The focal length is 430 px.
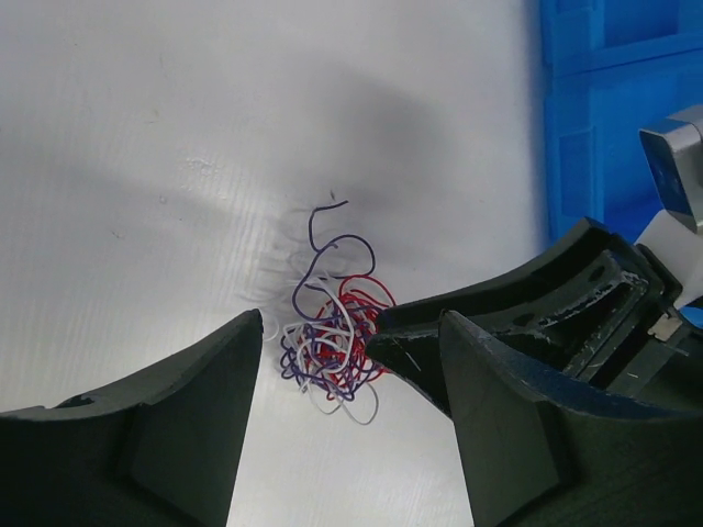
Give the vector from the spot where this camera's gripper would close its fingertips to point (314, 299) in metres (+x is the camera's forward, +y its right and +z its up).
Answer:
(0.143, -0.025, -0.002)

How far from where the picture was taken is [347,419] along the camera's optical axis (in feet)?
1.065

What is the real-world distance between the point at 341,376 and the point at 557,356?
6.53 inches

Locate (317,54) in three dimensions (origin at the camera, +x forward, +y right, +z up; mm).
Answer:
(262, -22, 132)

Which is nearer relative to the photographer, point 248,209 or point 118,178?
point 118,178

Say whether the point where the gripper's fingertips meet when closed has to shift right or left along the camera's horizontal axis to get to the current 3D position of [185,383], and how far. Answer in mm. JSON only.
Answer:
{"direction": "left", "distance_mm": 31}

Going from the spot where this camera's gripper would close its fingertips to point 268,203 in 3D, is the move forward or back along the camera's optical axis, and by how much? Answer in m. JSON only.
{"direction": "forward", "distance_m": 0.115}

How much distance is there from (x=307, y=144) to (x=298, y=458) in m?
0.219

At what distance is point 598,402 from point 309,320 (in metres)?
0.231

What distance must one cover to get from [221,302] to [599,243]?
20.6 cm

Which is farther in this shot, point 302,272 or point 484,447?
point 302,272

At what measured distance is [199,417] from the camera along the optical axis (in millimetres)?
90

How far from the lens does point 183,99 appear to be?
23.1cm

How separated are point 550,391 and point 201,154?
22.1 cm

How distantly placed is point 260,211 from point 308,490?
0.209 m

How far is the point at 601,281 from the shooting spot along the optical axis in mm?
160

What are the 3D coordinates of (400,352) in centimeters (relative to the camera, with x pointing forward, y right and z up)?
(20.9, 2.2, -4.0)

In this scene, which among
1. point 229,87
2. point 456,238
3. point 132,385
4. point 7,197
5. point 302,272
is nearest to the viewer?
point 132,385

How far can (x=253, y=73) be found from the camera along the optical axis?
0.246m

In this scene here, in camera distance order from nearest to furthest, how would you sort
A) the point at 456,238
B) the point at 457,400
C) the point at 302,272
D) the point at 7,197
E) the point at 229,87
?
the point at 457,400
the point at 7,197
the point at 229,87
the point at 302,272
the point at 456,238

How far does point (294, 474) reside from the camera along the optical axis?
12.25 inches

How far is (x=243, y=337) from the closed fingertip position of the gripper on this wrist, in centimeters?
4.0

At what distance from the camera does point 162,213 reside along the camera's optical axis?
0.237m

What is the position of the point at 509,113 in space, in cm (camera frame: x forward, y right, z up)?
(34.5, 12.5, 12.6)

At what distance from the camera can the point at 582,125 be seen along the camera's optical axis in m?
0.321

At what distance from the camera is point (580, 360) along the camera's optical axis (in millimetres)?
166

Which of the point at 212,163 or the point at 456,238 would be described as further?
the point at 456,238
